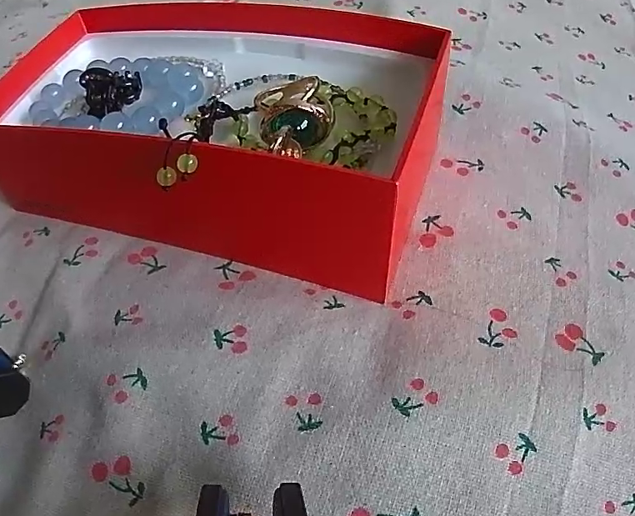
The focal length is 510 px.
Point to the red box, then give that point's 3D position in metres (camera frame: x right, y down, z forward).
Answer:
(250, 217), at (-0.021, -0.013, 0.160)

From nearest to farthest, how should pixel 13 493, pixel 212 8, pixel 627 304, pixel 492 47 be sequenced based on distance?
pixel 13 493 → pixel 627 304 → pixel 212 8 → pixel 492 47

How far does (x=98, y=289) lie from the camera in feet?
0.579

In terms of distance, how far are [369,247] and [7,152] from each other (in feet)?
0.471

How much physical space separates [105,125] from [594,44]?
0.300 metres

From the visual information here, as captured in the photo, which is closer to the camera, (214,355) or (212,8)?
(214,355)

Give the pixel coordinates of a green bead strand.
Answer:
(357, 112)

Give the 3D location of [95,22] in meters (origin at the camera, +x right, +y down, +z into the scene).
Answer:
(-0.104, -0.123, 0.222)

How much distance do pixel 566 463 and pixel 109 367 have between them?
145 millimetres

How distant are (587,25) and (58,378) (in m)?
0.371

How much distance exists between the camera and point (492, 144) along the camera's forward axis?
0.714 feet

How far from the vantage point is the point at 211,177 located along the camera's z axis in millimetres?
150

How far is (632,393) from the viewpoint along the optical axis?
0.461ft

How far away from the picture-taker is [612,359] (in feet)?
0.489

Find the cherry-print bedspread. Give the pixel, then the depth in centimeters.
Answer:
(541, 366), 14.9 centimeters

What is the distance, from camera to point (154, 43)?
0.214 metres

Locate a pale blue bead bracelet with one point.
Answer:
(159,83)

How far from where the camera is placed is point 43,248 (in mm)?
192

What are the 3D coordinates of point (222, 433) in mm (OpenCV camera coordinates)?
(-27, 50, 138)

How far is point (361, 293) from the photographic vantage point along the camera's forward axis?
171 mm

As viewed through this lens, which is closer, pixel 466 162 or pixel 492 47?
pixel 466 162
